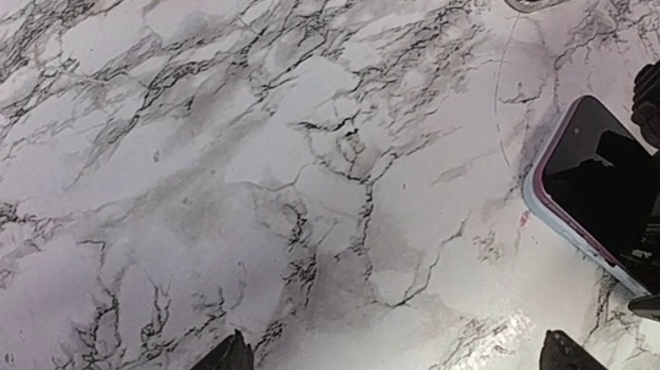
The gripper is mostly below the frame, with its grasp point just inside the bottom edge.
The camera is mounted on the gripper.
Operator: Relative to where the hand is now, is the phone near [606, 191] left or right?
a: left b: right
Robot: b: right
Operator: Report the distance the phone near [606, 191] lies ahead of the fingertips along the gripper's heading.
a: 11 centimeters b: 6 centimeters
Robot: a: 11 centimeters
